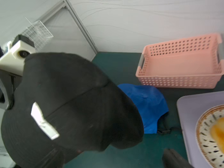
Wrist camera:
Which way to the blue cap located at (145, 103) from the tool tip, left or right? Right
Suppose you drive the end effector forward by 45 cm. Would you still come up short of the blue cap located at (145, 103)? No
